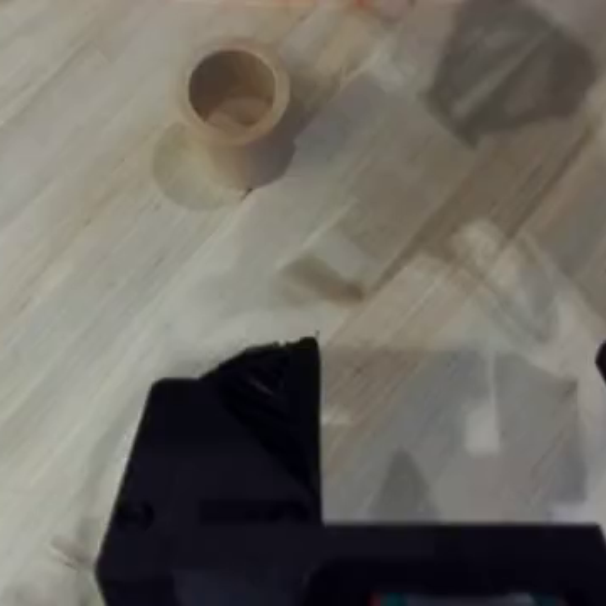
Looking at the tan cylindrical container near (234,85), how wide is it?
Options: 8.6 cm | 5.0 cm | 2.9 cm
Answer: 5.0 cm
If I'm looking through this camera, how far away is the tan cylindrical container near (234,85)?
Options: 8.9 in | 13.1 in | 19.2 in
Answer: 13.1 in
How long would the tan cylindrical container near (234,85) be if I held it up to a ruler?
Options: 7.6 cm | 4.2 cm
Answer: 7.6 cm
